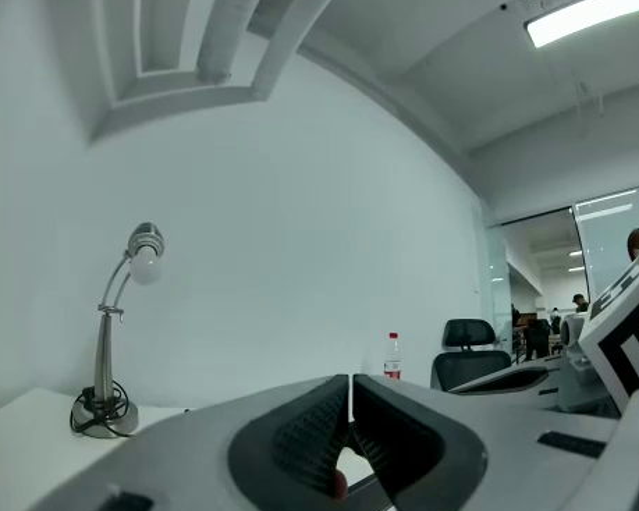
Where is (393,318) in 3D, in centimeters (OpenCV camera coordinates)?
(33.3, 28.6, 89.0)

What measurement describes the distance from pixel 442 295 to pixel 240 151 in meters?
1.27

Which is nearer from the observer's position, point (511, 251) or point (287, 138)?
point (287, 138)

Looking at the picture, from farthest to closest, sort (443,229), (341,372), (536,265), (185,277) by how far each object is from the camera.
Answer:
(536,265), (443,229), (341,372), (185,277)

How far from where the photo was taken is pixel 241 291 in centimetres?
61.5

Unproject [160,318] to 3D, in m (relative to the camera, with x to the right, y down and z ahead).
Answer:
(-0.431, 0.158, 0.494)

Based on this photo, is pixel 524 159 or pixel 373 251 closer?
pixel 373 251

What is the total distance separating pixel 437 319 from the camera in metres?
1.06

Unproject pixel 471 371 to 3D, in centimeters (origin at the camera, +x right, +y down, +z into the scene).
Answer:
(87.5, 67.5, 92.8)

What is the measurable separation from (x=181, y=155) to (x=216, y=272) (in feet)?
1.30

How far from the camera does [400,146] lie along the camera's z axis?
1.24 metres

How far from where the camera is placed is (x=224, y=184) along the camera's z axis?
0.66m

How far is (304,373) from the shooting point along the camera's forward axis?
2.110ft

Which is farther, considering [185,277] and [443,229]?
[443,229]

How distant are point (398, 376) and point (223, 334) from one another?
1.993 ft

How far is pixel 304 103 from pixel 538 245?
5.55 meters

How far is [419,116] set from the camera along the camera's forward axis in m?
1.82

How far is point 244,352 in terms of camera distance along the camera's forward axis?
0.57 meters

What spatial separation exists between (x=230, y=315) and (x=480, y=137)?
345.4cm

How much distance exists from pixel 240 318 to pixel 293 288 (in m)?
0.19

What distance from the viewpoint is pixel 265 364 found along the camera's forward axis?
1.950 ft

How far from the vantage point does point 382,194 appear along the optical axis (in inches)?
40.47

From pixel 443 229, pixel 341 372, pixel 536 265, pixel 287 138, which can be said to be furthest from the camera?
pixel 536 265
